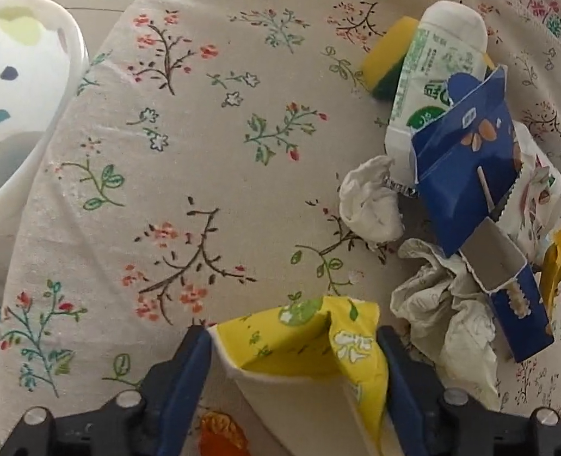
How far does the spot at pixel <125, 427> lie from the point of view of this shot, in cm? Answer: 6.1
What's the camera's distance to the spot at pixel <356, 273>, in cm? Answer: 16.8
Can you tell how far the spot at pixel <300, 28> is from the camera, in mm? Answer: 198
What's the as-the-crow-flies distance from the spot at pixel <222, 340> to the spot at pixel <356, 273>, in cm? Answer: 8.2
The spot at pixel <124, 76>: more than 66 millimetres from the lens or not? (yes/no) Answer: yes
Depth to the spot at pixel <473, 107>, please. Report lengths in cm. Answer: 13.2
